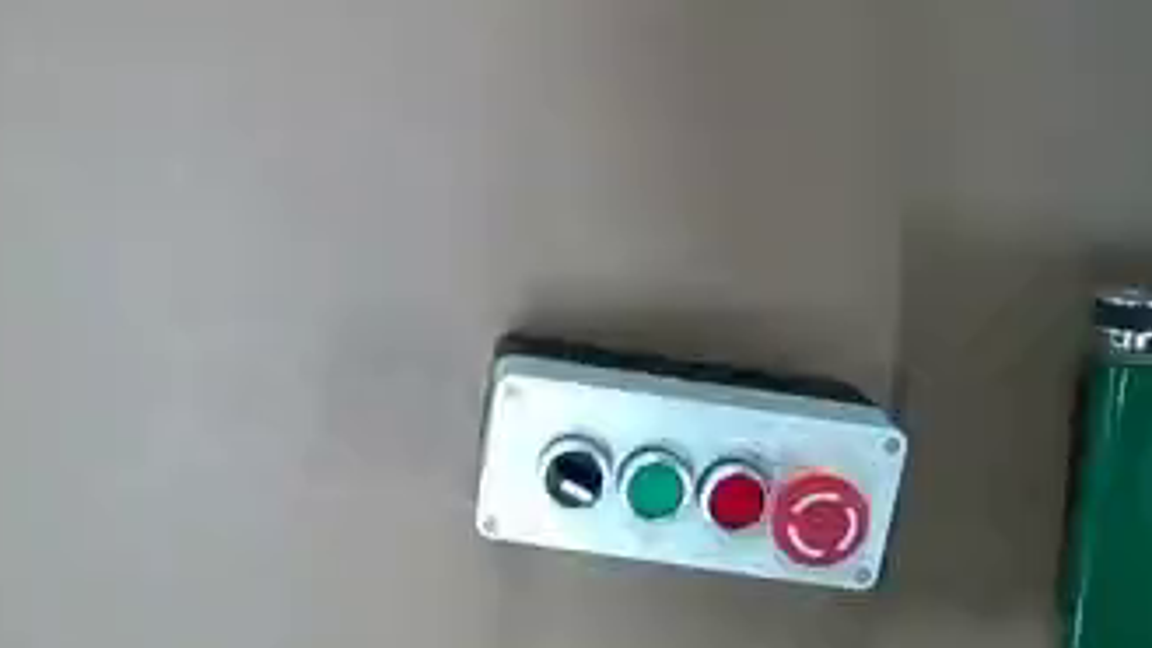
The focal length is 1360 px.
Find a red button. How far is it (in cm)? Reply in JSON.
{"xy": [821, 520], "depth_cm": 54.3}
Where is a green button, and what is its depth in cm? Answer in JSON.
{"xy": [656, 485], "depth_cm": 54.9}
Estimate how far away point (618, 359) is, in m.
0.607
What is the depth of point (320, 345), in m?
0.617
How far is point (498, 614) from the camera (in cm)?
64.2
